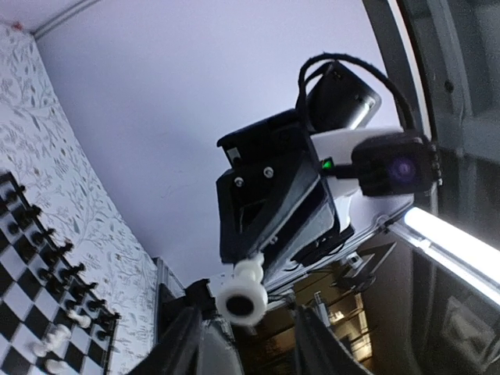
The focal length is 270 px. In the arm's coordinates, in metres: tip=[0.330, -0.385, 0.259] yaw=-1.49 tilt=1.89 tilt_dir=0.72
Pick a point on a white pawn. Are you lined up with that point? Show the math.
White pawn: at (83, 320)
Spot straight below the gripper: (248, 318)
Offset right in the picture ≈ -0.035 m
Offset up in the picture ≈ 0.192 m
Picture right, in the arm's axes = (cos(yaw), sin(yaw)) = (cos(-1.49), sin(-1.49)) = (0.081, -0.997)
Picture up, in the arm's axes = (-sin(yaw), cos(yaw)) = (0.997, 0.081)
Move = offset right · picture right + offset up · picture up = -0.035 · (0.081, -0.997) + 0.192 · (0.997, 0.081) = (0.189, 0.050) m
Target = tip + move = (0.330, -0.385) + (0.189, 0.050) = (0.519, -0.335) m
Length of the move = √(0.189² + 0.050²) = 0.196 m
Lined up (within 0.02 m)? 0.196 ≥ 0.02, so no
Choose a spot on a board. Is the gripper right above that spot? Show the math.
Board: at (33, 306)
Spot straight below the gripper: (248, 318)
Offset right in the picture ≈ -0.067 m
Offset up in the picture ≈ 0.127 m
Picture right, in the arm's axes = (cos(yaw), sin(yaw)) = (cos(-1.49), sin(-1.49)) = (0.081, -0.997)
Picture up, in the arm's axes = (-sin(yaw), cos(yaw)) = (0.997, 0.081)
Move = offset right · picture right + offset up · picture up = -0.067 · (0.081, -0.997) + 0.127 · (0.997, 0.081) = (0.121, 0.077) m
Target = tip + move = (0.330, -0.385) + (0.121, 0.077) = (0.451, -0.308) m
Length of the move = √(0.121² + 0.077²) = 0.143 m
Lined up (within 0.02 m)? 0.143 ≥ 0.02, so no
